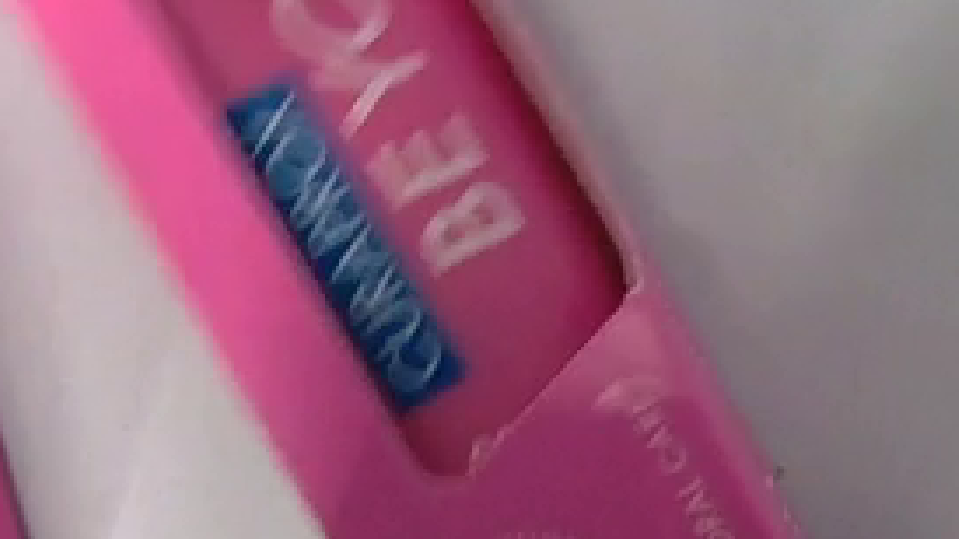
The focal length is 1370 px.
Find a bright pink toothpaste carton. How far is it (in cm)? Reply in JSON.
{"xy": [456, 344], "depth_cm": 11.9}
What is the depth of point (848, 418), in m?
0.150
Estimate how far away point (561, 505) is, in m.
0.116
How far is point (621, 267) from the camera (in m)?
0.116
